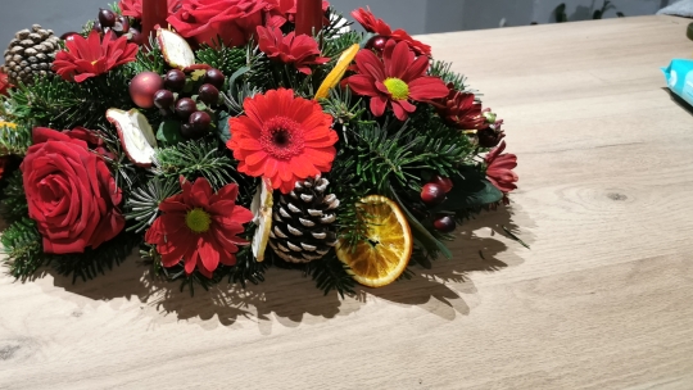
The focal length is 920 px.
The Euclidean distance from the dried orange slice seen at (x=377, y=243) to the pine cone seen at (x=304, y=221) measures 7.0 cm.
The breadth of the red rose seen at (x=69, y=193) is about 6.4 cm.
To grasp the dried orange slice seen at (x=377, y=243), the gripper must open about 6.4 cm.
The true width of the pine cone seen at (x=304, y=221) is 4.6 cm.
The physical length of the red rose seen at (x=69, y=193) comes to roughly 9.1 cm.
